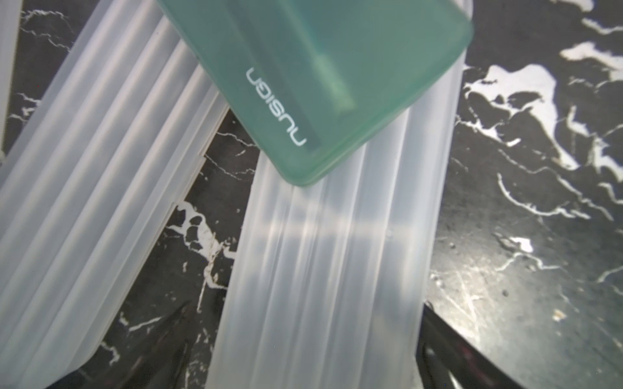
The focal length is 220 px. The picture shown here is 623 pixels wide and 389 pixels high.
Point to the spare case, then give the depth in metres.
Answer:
(83, 168), 0.102 metres

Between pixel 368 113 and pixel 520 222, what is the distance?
0.087m

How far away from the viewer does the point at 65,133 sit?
10.3 centimetres

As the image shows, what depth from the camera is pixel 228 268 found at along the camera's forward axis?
0.102 metres

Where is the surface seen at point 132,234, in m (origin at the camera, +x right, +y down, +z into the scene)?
(-0.080, 0.020, 0.101)

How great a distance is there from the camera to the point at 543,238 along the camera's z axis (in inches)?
3.66

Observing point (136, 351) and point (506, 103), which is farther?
point (506, 103)

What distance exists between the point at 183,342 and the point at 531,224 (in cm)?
15.0

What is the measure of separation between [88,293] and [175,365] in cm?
5.6

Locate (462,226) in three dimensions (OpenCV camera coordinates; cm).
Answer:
(7.0, 1.5, 9.6)

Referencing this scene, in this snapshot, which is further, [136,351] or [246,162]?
[246,162]

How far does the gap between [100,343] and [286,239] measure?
10.1 cm

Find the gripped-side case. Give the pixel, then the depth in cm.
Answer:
[330,269], 9.7 cm

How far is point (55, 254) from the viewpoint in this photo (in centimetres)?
9.9

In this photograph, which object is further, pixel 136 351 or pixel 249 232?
pixel 249 232

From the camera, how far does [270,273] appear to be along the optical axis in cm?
9.9

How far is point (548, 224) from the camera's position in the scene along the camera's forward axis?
0.306ft

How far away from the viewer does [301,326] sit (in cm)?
9.6

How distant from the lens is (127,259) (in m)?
0.102
